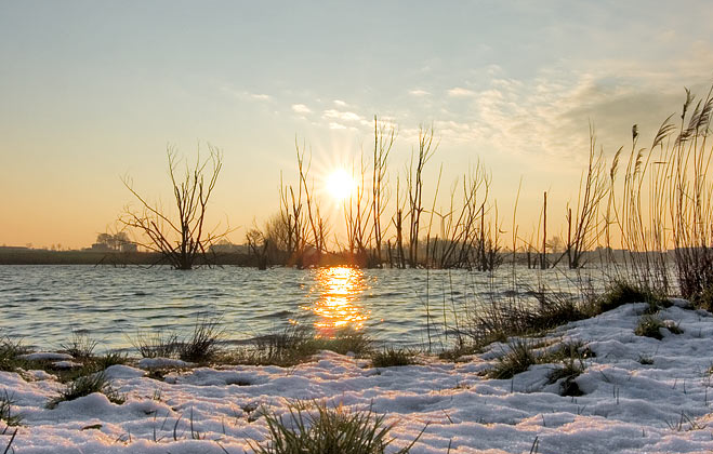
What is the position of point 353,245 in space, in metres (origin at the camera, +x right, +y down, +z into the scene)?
(-0.21, 1.01, 28.58)

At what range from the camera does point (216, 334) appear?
686cm

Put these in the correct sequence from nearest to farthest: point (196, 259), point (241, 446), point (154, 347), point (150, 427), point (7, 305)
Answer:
1. point (241, 446)
2. point (150, 427)
3. point (154, 347)
4. point (7, 305)
5. point (196, 259)

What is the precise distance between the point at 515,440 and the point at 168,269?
26634 mm

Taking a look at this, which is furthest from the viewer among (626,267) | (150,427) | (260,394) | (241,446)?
(626,267)

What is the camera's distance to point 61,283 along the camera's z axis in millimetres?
17186

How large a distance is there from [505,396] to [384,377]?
123 centimetres

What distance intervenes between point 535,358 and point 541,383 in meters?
0.58

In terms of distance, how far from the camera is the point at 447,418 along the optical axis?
2.99 metres

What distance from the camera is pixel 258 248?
2985cm

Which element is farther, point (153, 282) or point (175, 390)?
point (153, 282)

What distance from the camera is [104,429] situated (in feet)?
8.34

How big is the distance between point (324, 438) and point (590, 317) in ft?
17.2

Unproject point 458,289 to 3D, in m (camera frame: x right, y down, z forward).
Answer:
(2.69, 1.68, 14.89)

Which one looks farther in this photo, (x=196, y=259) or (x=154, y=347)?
(x=196, y=259)

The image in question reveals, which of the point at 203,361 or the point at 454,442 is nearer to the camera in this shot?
the point at 454,442

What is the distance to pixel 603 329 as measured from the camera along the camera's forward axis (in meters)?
5.57

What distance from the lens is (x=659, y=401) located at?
3.36 m

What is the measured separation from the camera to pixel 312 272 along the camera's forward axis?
80.4 feet

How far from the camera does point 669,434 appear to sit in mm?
2668

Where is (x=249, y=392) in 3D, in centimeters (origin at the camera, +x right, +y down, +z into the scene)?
(-77, 119, 389)

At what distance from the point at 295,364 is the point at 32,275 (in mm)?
23398

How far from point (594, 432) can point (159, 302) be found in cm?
1007
